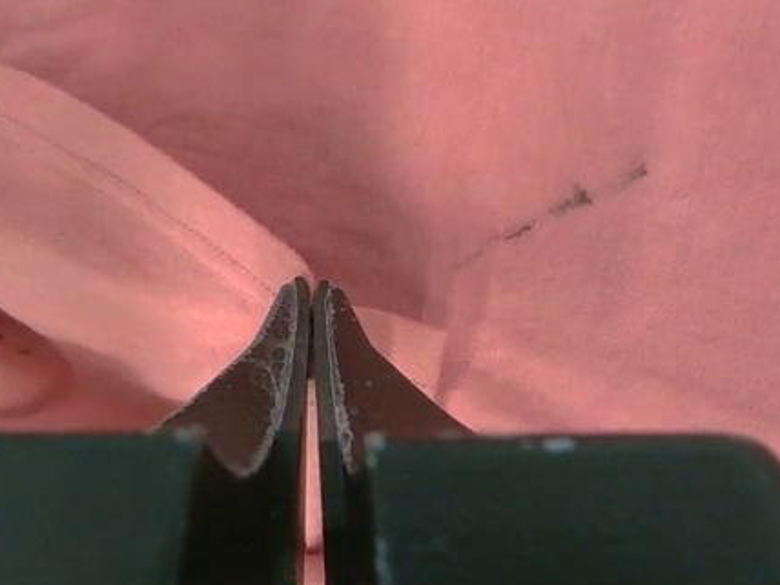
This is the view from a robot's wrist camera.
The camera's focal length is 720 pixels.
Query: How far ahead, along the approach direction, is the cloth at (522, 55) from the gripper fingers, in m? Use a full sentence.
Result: The axial distance from the jaws to the cloth at (522, 55) is 0.055 m.
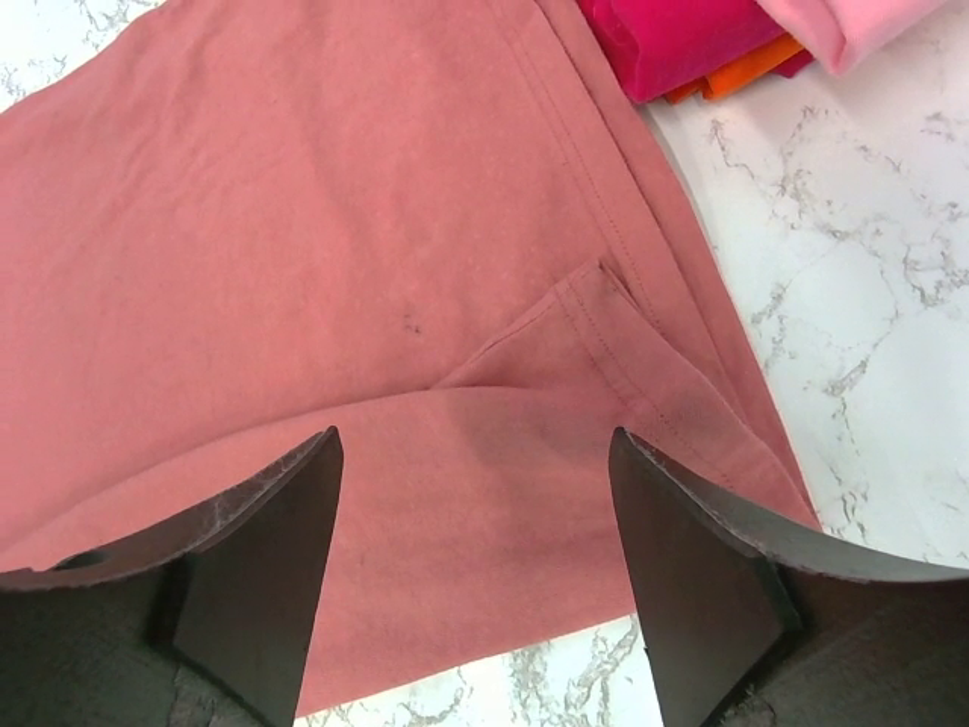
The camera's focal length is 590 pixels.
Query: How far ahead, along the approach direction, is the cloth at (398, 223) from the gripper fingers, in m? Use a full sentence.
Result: The axial distance from the jaws to the cloth at (398, 223) is 0.132 m.
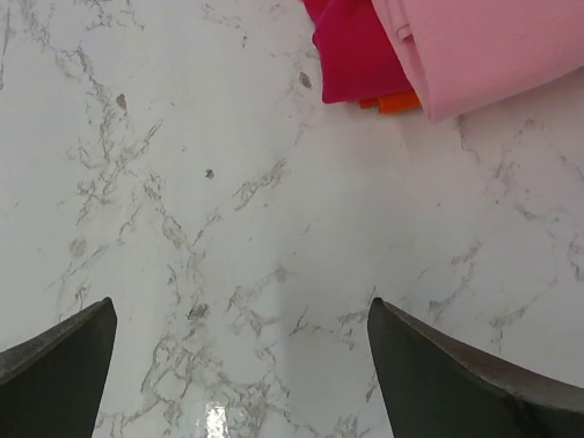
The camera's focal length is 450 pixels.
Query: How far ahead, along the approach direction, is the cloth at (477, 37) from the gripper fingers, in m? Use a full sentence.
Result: The axial distance from the jaws to the cloth at (477, 37) is 0.087 m.
